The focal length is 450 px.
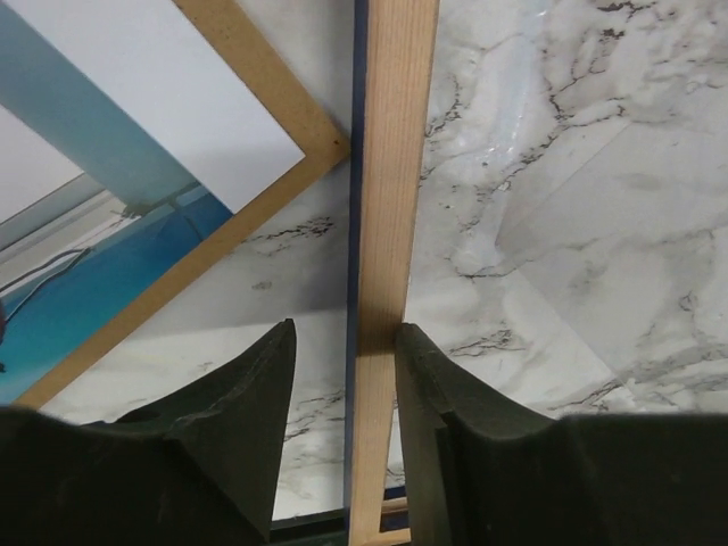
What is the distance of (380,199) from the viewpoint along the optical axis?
122mm

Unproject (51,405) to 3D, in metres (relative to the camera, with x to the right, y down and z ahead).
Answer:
(-0.114, 0.046, 0.160)

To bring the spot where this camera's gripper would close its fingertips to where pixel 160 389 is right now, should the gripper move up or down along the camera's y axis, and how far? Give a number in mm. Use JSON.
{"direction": "down", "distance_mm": 23}

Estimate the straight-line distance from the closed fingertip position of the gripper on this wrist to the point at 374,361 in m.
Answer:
0.013

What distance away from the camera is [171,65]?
0.345 ft

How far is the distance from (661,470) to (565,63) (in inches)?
5.03

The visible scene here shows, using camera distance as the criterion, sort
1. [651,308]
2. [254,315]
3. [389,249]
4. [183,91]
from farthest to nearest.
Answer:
1. [651,308]
2. [254,315]
3. [389,249]
4. [183,91]

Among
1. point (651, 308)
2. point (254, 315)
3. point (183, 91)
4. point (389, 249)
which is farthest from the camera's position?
point (651, 308)

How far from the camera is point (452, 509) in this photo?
0.062m

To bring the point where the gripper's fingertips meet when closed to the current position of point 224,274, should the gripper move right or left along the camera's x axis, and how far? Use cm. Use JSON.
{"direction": "left", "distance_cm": 4.0}

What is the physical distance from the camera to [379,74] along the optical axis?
0.348 feet

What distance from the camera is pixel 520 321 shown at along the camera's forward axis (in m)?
0.184

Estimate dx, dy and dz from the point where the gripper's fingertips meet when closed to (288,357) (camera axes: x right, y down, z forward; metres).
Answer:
(-0.016, 0.004, -0.020)

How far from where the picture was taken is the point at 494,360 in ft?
0.638

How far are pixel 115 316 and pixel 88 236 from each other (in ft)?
0.096

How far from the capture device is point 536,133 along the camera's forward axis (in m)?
0.138

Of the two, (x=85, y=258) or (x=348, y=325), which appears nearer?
(x=85, y=258)

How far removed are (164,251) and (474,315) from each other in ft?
0.377

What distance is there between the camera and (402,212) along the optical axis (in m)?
0.126

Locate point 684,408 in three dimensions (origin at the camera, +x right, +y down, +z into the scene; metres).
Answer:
(0.181, 0.075, 0.252)

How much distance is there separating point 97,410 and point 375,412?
0.105 metres

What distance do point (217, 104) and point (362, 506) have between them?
6.99 inches

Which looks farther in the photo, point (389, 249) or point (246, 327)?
point (246, 327)

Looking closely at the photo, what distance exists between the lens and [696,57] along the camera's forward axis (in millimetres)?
135

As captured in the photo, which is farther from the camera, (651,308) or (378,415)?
(651,308)

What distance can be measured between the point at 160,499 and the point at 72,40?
0.101 metres

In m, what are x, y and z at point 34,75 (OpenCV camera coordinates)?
(-0.076, -0.046, 0.101)
